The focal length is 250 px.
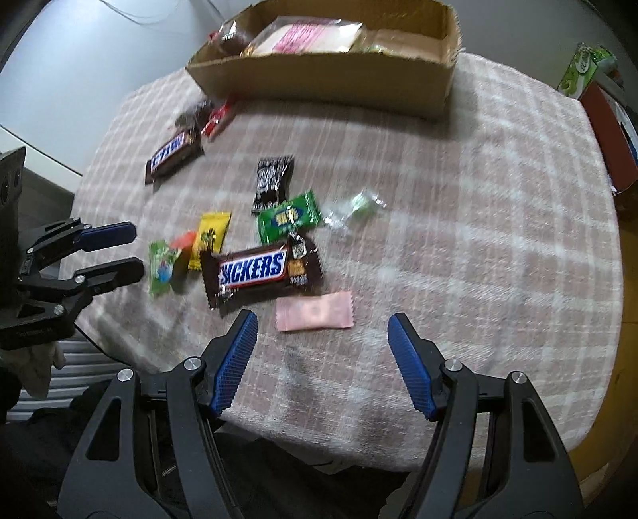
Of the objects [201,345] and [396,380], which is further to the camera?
[201,345]

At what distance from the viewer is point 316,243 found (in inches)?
6.43

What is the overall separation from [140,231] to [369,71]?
25.5cm

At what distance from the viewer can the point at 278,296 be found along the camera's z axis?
16.0cm

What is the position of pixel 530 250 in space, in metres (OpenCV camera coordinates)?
(0.152, -0.001, 0.130)

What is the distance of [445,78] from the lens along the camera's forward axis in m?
0.119

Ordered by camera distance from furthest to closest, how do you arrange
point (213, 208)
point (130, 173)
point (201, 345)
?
1. point (130, 173)
2. point (213, 208)
3. point (201, 345)

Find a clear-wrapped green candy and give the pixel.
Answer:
[359,206]

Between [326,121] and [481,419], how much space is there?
0.853 ft

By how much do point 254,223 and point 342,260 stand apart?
7.1cm

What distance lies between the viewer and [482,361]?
122 mm

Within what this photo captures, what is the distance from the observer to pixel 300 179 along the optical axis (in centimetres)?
18.0

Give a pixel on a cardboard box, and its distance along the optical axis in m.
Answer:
(331, 76), 0.154 m

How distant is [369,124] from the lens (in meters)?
0.180

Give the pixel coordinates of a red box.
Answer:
[610, 132]

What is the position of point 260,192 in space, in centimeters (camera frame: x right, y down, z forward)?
(-4.4, -4.4, 17.4)

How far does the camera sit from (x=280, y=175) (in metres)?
0.175

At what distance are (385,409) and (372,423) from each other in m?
0.013

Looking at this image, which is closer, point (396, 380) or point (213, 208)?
point (396, 380)

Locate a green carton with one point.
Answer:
(578, 72)

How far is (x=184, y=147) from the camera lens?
0.198m
